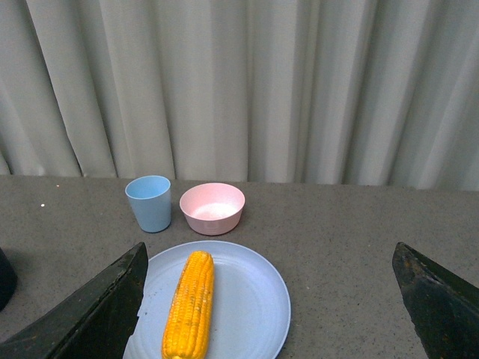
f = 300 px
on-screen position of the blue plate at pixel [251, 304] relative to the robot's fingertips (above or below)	below
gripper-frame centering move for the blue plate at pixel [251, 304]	right by 0.7 cm and down by 26.9 cm
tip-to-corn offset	left by 6.5 cm, down by 22.7 cm and forward by 12.2 cm
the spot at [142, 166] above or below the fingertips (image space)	above
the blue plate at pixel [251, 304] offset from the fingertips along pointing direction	18.6 cm
